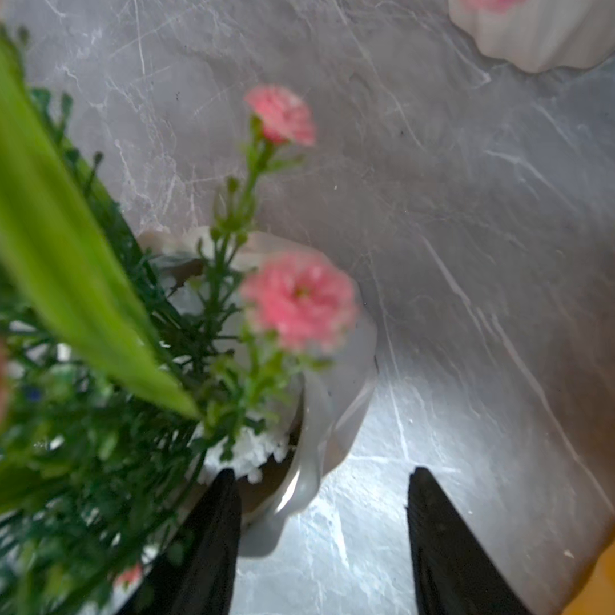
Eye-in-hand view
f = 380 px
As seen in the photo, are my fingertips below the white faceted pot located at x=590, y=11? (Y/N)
Y
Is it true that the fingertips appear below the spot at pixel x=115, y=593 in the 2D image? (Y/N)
N
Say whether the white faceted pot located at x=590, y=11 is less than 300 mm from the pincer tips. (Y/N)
Y
